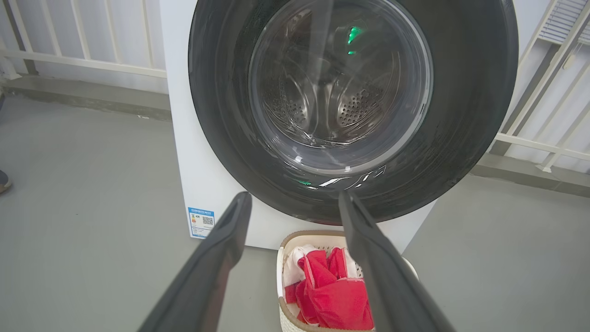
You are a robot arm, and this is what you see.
Tell which is farther away: the spot at (179,18) or the spot at (50,147). Answer in JSON.
Answer:
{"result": "spot at (50,147)"}
What distance is there between the spot at (76,154) and the spot at (425,96)? Use centimetres. Answer in JSON.
Answer:
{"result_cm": 101.0}
How distant is the spot at (299,133) from the spot at (50,147)? Use centimetres. Answer in JSON.
Answer:
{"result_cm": 87.5}
